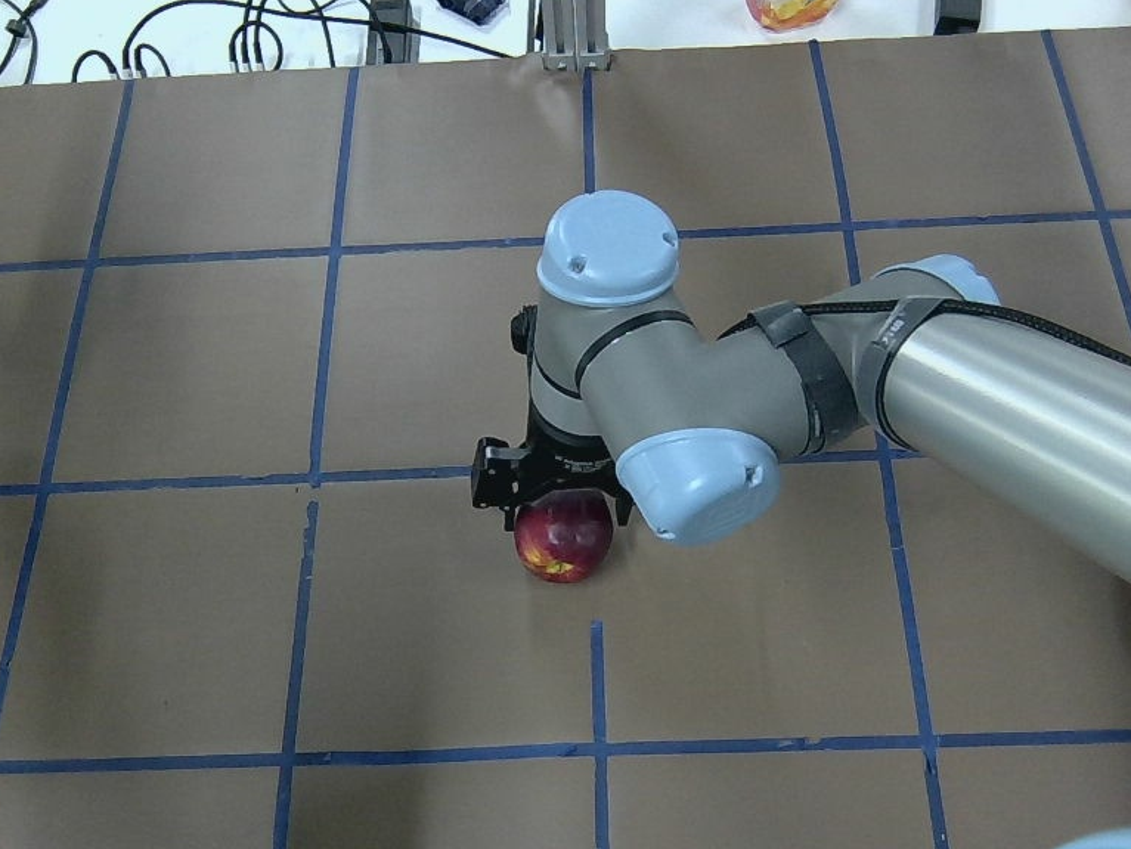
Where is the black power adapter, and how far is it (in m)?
(403, 46), 1.161 m
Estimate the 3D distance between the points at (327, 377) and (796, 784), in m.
0.533
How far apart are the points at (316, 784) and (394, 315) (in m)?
0.422
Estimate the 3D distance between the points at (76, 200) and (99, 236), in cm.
6.1
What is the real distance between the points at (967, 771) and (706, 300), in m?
0.455
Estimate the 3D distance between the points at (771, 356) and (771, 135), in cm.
56.9
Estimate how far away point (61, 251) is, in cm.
101.2
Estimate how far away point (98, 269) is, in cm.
99.6
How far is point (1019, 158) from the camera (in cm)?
99.1
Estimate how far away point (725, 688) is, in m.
0.800
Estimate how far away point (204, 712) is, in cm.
81.2
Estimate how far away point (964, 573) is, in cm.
83.0
